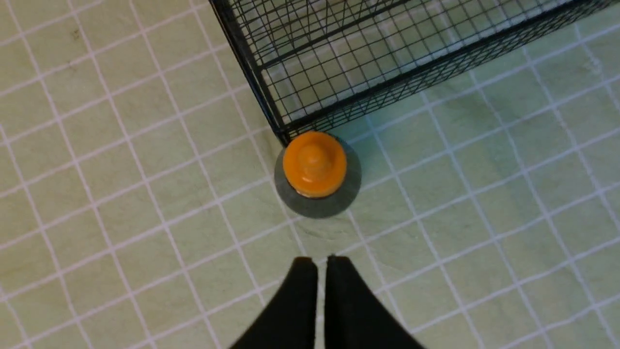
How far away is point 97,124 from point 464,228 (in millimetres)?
313

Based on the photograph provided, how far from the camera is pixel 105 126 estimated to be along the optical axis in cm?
36.7

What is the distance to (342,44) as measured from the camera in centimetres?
36.7

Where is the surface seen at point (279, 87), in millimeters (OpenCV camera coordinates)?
(-27, -77, 365)

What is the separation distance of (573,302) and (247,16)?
0.350 meters

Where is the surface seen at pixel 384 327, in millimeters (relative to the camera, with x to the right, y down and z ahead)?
(13, 27, 80)

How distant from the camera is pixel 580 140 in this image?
1.162 ft

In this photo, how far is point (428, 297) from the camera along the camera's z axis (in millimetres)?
346

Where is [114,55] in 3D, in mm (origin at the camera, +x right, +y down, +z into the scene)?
(-167, -105, 372)

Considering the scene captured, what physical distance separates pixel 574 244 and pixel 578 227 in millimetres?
14

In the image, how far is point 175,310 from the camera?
354 mm

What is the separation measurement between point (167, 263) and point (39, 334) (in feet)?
0.390

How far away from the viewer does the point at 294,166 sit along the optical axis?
0.701 ft

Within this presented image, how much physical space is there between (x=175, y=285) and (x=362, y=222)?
160 millimetres

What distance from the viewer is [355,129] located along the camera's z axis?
0.358 metres

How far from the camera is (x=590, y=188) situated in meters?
0.351

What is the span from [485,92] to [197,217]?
10.10 inches

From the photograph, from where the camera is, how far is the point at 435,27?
14.39 inches
